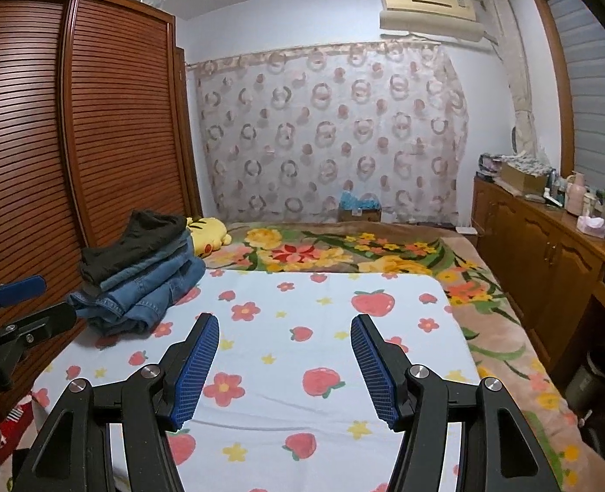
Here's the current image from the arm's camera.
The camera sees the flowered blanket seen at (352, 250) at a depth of 127.2 centimeters.
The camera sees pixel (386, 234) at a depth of 143.8 centimeters.
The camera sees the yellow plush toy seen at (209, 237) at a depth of 121.5 centimeters.
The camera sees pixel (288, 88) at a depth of 185.6 centimeters.
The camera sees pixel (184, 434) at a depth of 24.4 centimeters.
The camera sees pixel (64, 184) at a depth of 59.2 centimeters.
